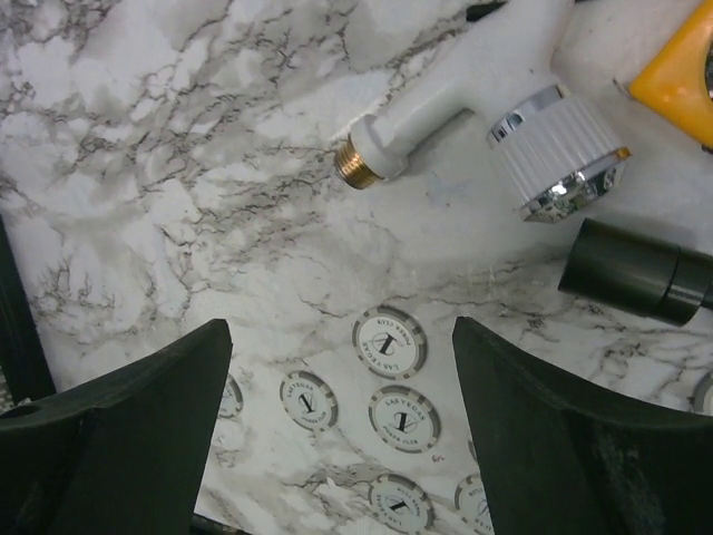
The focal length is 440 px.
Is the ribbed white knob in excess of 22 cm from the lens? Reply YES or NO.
NO

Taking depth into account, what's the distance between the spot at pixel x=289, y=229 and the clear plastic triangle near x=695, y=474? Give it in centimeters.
Not in this picture

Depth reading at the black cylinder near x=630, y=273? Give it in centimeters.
13.9

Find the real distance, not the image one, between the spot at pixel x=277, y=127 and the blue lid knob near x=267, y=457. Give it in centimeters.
No blue lid knob visible

